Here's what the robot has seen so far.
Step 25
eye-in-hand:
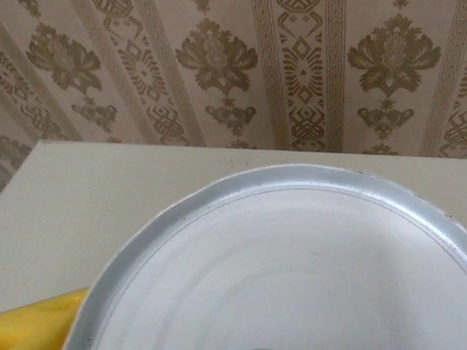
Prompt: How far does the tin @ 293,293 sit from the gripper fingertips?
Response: 31 mm

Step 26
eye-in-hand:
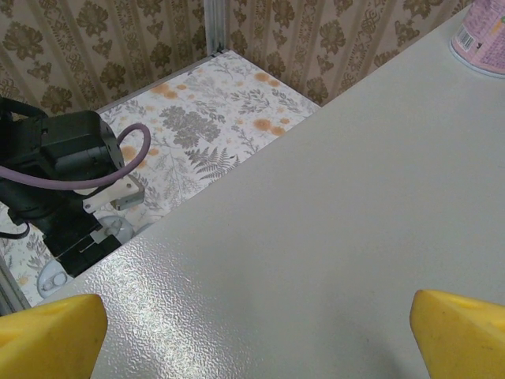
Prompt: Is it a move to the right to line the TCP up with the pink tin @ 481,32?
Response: Yes

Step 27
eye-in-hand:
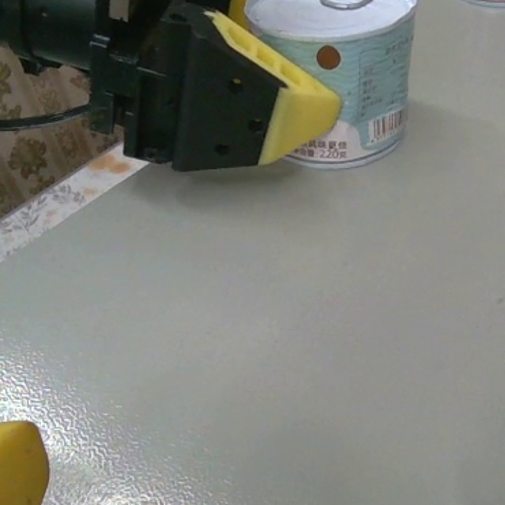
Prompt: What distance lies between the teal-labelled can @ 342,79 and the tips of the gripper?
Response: 160 mm

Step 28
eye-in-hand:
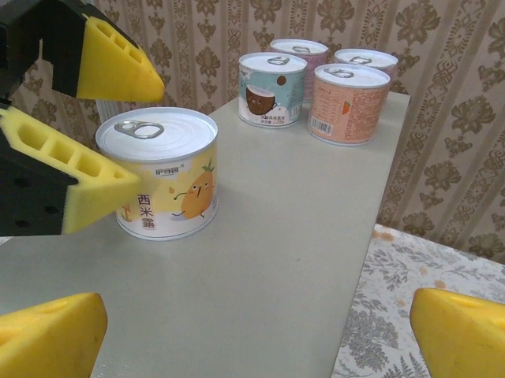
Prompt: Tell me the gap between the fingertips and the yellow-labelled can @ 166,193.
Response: 110 mm

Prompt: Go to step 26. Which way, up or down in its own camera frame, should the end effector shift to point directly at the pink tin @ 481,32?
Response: Up

